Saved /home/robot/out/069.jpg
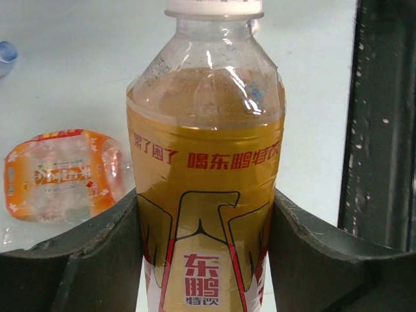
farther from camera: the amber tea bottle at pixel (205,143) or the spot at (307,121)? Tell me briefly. It would be the spot at (307,121).
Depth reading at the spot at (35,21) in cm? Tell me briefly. 49.1 cm.
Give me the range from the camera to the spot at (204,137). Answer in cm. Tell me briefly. It's 8.3 cm away.
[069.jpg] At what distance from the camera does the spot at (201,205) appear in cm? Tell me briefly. The depth is 9.6 cm.
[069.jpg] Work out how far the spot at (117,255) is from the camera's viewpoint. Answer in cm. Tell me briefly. 8.5 cm or so.
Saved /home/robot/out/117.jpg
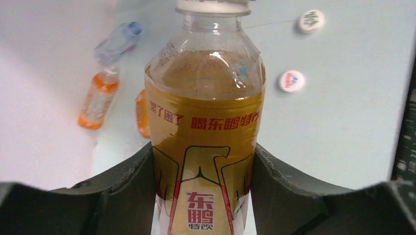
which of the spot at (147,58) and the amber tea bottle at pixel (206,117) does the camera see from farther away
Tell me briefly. The spot at (147,58) sits farther back.
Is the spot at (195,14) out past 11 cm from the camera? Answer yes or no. No.
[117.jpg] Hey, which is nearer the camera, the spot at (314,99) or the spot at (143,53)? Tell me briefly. the spot at (314,99)
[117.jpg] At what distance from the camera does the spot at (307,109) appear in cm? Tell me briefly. Approximately 29.3 cm.
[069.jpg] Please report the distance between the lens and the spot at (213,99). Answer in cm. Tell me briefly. 8.4 cm, roughly.
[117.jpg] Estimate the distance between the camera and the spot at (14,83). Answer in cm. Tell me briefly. I'd say 51.7 cm.
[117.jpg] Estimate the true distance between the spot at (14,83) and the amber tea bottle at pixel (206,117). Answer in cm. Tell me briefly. 65.3 cm
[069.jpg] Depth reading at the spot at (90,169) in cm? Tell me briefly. The depth is 35.8 cm.
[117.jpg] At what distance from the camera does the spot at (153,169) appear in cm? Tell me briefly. The depth is 11.0 cm.
